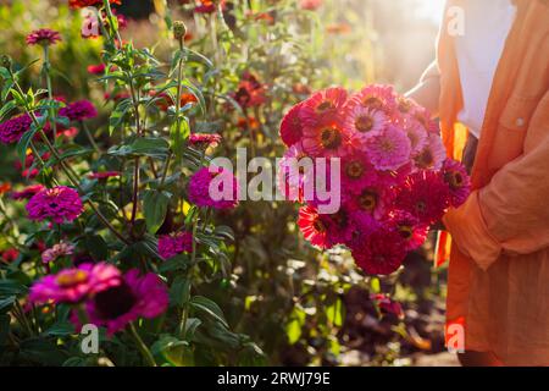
Determine the length of the green leaf seen at <143, 148>. Answer in meters. Roughly is fine.
0.1 metres.
Would you say the bouquet of pink zinnias seen at <371, 174> is wider than 0.3 metres?
a. No
b. Yes
a
What is the length of the pink zinnia flower seen at <75, 284> at its widest or tallest, whichever is longer? Answer in meters. Roughly is fine.
0.1 metres.
Camera-to-shirt pocket seen at <513, 130> range?
a. 3.3 metres
b. 1.5 metres
b
